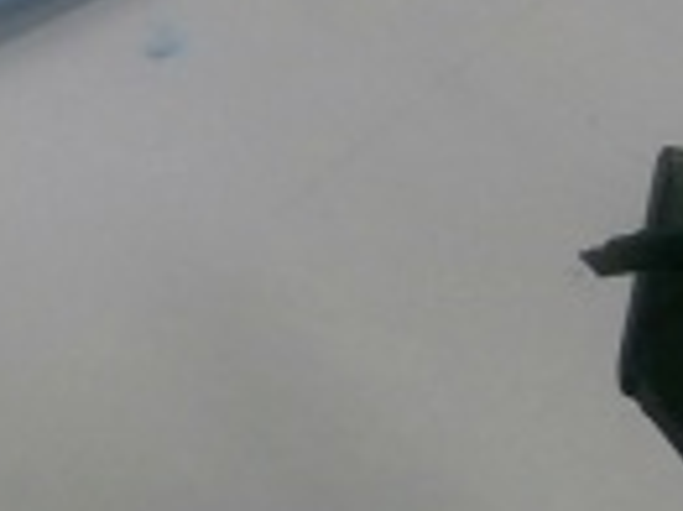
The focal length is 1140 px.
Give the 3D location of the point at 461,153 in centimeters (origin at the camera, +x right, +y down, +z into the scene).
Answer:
(2.4, -2.2, 25.1)

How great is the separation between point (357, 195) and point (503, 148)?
0.136 feet

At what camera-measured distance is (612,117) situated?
10.87 inches

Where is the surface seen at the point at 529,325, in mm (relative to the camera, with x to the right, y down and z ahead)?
(34, 13, 224)

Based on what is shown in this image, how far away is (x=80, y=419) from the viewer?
0.18m

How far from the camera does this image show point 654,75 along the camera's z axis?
0.29 m

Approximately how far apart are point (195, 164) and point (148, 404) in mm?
57

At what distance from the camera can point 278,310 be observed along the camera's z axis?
0.675 feet

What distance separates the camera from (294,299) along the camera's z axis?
8.22 inches

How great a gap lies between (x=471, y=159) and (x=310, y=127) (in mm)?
36

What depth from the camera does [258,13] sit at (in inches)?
10.22

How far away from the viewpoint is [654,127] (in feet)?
0.91

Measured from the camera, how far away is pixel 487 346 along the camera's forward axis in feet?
0.71

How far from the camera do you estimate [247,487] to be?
181 millimetres

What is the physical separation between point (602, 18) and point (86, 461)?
19.1 centimetres

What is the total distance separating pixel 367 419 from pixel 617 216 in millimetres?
85

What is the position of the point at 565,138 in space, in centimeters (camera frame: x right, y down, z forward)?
(4.8, -2.7, 26.5)
